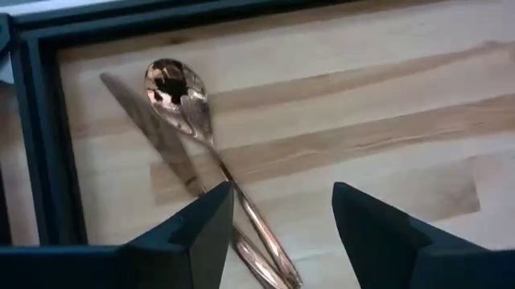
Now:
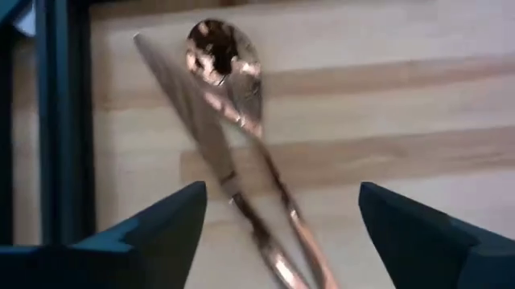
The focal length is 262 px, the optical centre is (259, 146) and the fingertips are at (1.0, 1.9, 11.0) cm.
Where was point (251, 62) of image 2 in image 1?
[197, 89]
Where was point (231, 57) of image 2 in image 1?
[182, 87]
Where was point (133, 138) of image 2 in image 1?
[110, 158]
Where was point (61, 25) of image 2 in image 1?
[36, 72]
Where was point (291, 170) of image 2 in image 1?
[239, 168]
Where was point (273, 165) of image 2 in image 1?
[225, 166]
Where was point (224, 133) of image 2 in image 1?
[184, 146]
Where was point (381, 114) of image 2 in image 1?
[306, 116]
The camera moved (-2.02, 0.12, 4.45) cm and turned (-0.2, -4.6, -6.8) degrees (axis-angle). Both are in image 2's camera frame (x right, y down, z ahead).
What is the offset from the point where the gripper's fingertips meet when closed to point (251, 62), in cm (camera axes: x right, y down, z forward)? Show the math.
Match in image 1: (197, 89)
Lens distortion: small
Without the rotation = (197, 89) rotated by (0.2, 4.6, 6.8) degrees = (226, 83)
Parallax in x = 226 - 251 = -25 px
Pixels from centre = 226 - 259 = -33 px
Depth = (focal length * move right - pixels from centre * move ahead) / parallax = (262 * (-2.02) - (-33) * 4.45) / (-25) = (-529.24 - (-146.85)) / (-25) = -382.39 / (-25) = 15.3 cm
Right of the camera = (x - centre x) * depth / focal length = (251 - 259) * 15.3 / 262 = -0.5 cm
Down from the camera = (y - centre y) * depth / focal length = (62 - 146) * 15.3 / 262 = -4.9 cm
From the fingertips = (right, down, depth) - fingertips = (-0.5, -4.9, 15.3) - (1.0, 1.9, 11.0) = (-1.5, -6.8, 4.3) cm
Between the fingers? no
